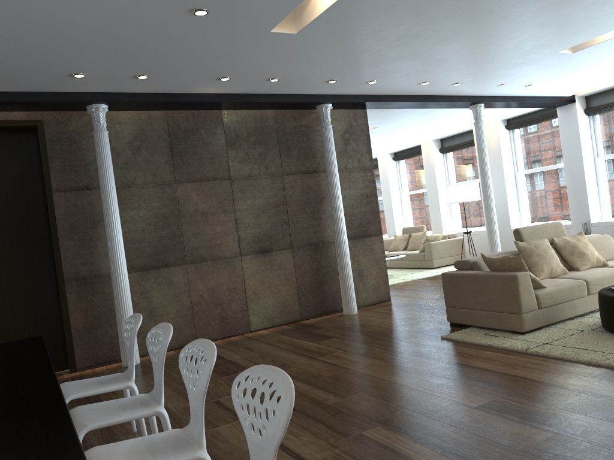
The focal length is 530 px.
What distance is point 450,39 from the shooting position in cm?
550

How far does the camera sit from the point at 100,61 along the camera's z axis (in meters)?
4.82

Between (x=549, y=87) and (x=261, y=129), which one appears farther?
(x=549, y=87)

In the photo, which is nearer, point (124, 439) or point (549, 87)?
point (124, 439)

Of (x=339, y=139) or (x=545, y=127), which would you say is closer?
(x=339, y=139)

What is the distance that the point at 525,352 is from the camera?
4.40 meters

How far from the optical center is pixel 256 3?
13.2 feet

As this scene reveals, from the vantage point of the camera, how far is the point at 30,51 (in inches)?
173

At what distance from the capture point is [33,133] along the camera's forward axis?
6003 millimetres

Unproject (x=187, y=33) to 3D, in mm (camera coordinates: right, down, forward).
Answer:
(-999, -1639, 4439)

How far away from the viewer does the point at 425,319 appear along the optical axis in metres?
6.29

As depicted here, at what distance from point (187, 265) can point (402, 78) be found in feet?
11.8

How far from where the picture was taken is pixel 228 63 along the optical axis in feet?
17.5

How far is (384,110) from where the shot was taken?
870cm

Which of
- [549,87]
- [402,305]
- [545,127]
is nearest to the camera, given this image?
[402,305]

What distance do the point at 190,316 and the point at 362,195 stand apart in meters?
3.04

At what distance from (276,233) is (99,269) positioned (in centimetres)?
226

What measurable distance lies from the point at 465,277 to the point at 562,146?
235 inches

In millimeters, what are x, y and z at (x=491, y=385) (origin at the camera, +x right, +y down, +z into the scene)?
(1294, 1088, 3720)

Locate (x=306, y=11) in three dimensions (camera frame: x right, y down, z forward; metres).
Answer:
(0.00, -1.88, 4.57)

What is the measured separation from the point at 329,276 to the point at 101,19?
456cm

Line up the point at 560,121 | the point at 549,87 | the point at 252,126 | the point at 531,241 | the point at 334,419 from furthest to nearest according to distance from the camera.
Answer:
the point at 560,121 > the point at 549,87 > the point at 252,126 > the point at 531,241 > the point at 334,419

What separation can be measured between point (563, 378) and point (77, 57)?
15.3 feet
